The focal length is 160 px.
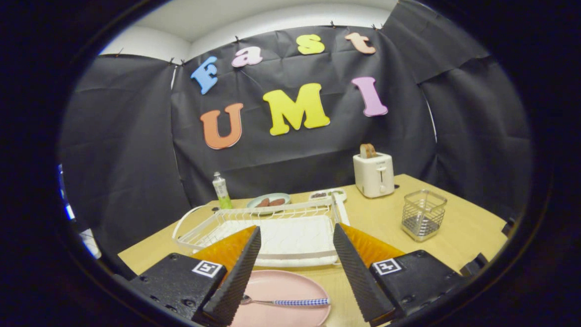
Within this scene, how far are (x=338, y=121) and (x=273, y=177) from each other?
0.527m

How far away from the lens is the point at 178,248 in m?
0.324

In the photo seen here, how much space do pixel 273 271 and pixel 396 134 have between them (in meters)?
0.987

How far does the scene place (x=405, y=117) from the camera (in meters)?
0.772

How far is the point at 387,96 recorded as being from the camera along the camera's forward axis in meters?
0.784

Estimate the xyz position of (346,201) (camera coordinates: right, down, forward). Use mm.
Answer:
(222, 170, 590)

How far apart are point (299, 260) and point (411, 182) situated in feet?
2.176

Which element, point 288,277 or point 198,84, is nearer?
point 288,277

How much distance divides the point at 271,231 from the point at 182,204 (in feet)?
2.740

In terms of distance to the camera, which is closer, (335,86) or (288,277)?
(288,277)

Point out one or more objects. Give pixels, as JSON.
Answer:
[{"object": "spoon", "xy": [292, 303]}, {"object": "wooden table", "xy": [451, 240]}, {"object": "pink plate", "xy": [272, 319]}]

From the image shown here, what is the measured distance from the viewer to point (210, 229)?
1.560 feet

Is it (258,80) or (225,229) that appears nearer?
(225,229)

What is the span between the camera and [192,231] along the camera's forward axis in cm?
33.3

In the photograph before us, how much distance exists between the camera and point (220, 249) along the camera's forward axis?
0.311 ft

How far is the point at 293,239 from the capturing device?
365mm

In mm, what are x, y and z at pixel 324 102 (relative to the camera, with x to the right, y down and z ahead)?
(195, -411, 856)

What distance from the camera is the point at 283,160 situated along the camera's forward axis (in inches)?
35.74
